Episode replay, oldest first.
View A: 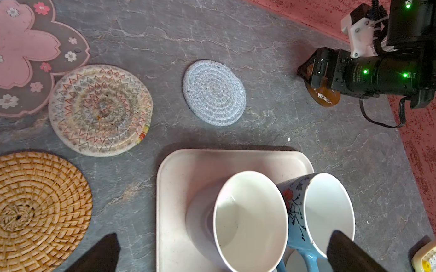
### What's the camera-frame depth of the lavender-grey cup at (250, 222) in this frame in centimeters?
26.8

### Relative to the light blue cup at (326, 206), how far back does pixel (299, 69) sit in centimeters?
17.3

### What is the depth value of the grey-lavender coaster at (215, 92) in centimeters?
32.9

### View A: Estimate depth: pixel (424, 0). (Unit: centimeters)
24.6

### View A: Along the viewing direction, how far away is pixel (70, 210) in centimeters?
21.3

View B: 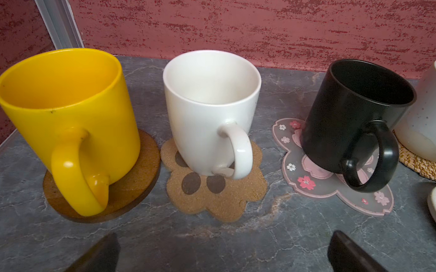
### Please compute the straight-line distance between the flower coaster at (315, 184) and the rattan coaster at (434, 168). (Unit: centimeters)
16.2

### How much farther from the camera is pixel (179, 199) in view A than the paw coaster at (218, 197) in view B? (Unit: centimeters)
4.6

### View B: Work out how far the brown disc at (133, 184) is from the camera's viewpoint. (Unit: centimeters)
21.6

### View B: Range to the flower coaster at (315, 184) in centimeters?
23.8

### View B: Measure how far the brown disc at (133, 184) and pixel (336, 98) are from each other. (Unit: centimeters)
21.4

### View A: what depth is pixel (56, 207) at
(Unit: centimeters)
20.9

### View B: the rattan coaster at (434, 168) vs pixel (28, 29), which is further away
pixel (28, 29)

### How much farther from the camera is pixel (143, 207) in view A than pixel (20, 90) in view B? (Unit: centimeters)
8.2

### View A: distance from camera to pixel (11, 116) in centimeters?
21.2

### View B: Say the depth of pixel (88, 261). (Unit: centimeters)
8.0

